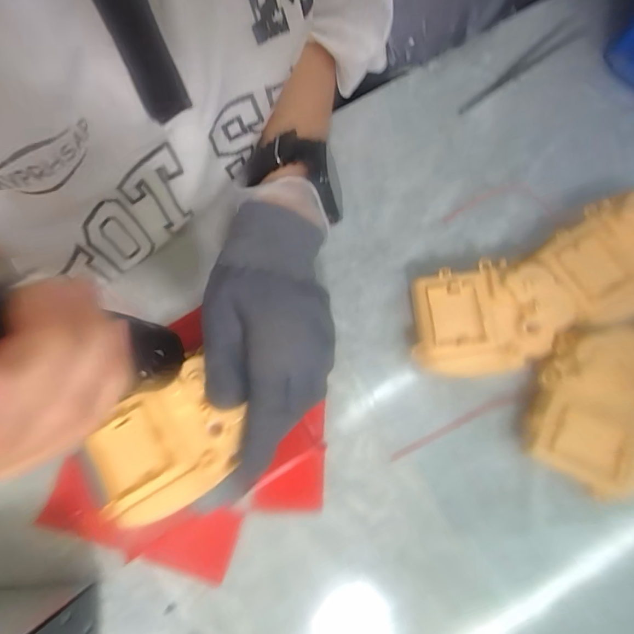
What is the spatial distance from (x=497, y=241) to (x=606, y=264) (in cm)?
7.2

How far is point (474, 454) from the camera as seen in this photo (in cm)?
26.8

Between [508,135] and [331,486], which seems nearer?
[331,486]

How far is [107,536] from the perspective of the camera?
0.260 metres

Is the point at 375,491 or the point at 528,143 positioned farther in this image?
the point at 528,143

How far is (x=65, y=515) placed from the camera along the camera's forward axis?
0.866ft

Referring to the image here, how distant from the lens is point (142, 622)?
0.251m

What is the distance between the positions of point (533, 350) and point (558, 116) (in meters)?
0.221

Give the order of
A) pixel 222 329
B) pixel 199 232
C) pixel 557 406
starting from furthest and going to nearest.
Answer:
pixel 199 232, pixel 557 406, pixel 222 329

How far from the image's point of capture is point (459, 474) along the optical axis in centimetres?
26.7

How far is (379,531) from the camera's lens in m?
0.259

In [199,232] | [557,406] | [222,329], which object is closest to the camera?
[222,329]

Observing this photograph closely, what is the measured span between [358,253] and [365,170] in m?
0.072

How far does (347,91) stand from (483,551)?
0.349 metres

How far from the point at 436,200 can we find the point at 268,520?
0.880ft

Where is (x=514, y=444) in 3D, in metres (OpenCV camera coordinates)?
(0.134, 0.086, 0.262)

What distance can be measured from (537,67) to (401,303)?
25.0cm

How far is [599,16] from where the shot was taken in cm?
33.9

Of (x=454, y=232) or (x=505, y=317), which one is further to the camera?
(x=454, y=232)

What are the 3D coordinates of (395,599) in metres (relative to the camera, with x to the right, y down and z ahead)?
(0.050, 0.182, 0.249)

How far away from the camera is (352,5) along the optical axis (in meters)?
0.251

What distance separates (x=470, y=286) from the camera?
0.261 metres

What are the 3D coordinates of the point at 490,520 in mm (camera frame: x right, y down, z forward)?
(117, 136, 260)
